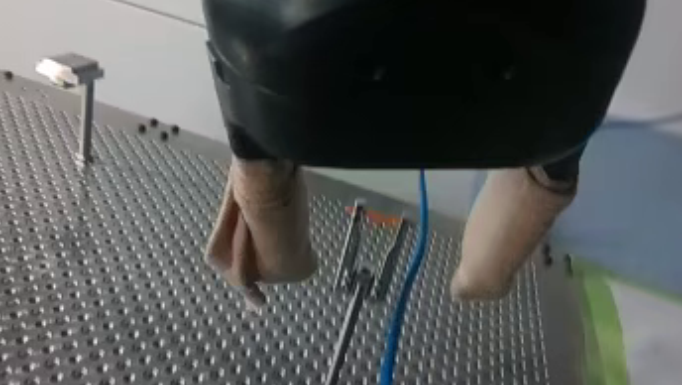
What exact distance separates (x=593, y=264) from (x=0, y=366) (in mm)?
691

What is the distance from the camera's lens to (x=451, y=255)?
68.0 centimetres

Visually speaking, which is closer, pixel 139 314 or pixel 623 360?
pixel 139 314

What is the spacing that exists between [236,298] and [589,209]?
2.004ft

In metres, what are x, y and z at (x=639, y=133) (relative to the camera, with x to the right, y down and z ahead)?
(0.629, -0.123, 1.268)

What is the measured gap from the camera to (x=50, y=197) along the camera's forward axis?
0.590 meters

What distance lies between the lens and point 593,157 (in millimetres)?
1089

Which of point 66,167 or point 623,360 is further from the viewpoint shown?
point 66,167

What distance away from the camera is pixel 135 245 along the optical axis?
0.551 metres

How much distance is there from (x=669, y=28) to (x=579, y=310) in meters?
0.814

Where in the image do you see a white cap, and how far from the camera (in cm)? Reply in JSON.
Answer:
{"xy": [66, 68], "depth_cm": 58.5}

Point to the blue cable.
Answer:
[403, 296]

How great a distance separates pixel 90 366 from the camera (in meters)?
0.413

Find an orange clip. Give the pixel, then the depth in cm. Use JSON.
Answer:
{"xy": [383, 219], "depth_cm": 72.1}

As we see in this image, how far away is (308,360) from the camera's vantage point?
0.470 metres

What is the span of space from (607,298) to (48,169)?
62.8 centimetres

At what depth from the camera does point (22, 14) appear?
1274 mm

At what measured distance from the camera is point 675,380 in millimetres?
574

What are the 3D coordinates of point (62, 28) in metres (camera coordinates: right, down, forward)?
(-0.568, -0.333, 1.270)

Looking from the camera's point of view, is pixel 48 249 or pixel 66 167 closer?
pixel 48 249
